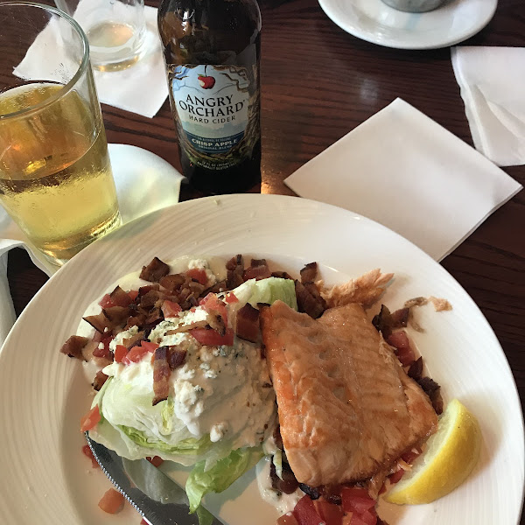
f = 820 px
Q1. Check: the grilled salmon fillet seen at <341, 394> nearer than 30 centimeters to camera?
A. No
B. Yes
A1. A

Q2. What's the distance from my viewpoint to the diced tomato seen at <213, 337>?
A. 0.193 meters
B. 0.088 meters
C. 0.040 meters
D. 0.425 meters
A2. D

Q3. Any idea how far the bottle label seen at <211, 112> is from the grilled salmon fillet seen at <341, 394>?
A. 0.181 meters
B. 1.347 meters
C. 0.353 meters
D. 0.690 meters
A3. A

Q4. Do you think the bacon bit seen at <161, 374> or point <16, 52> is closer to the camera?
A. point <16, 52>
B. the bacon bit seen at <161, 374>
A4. B

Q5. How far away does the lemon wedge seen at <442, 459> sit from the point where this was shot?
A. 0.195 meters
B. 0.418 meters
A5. B

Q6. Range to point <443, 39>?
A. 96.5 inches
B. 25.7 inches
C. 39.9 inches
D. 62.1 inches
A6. B

